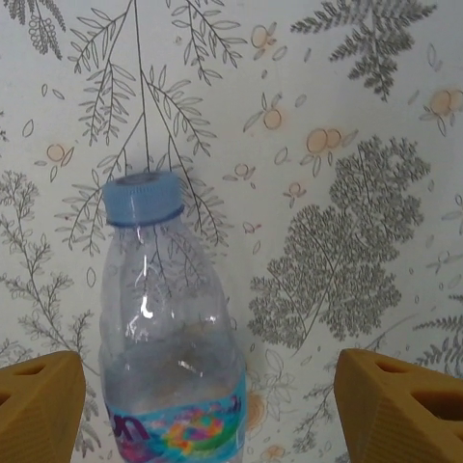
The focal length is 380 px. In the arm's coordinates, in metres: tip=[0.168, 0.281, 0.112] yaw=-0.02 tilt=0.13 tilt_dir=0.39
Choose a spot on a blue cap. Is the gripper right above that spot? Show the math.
Blue cap: at (139, 200)
Spot straight below the gripper: (185, 224)
Error right in the image ≈ -0.018 m
Error up in the image ≈ 0.023 m
Image right, in the arm's axes = (cos(yaw), sin(yaw)) = (cos(-0.02), sin(-0.02)) = (1.000, -0.020)
Image up, in the arm's axes = (-sin(yaw), cos(yaw)) = (0.020, 1.000)
Move = error right * image right + error up * image up = -0.018 * (1.000, -0.020) + 0.023 * (0.020, 1.000) = (-0.018, 0.023) m
Goal = tip + move = (0.168, 0.281) + (-0.018, 0.023) = (0.150, 0.304) m
Distance to move = sqrt((-0.018)^2 + 0.023^2) = 0.029 m
Lined up (within 0.02 m)? 0.029 >= 0.02, so no
